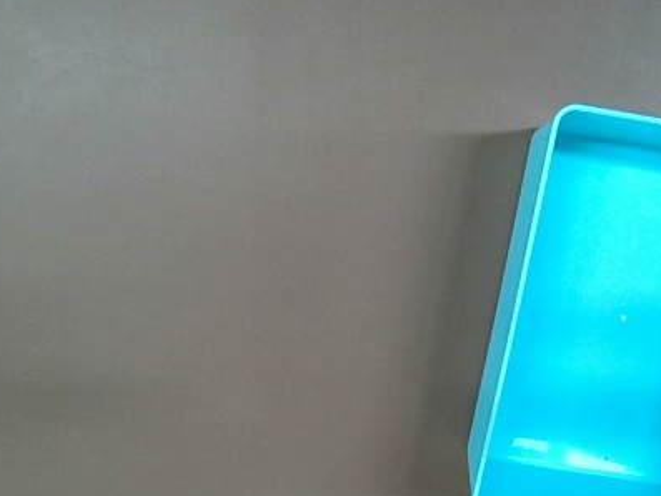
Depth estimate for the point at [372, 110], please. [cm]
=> about 53.4cm
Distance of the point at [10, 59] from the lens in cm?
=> about 55.2cm
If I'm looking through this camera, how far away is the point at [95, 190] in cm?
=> about 56.2cm
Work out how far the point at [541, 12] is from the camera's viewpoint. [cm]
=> about 51.2cm
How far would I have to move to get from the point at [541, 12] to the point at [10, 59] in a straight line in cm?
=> about 42.7cm
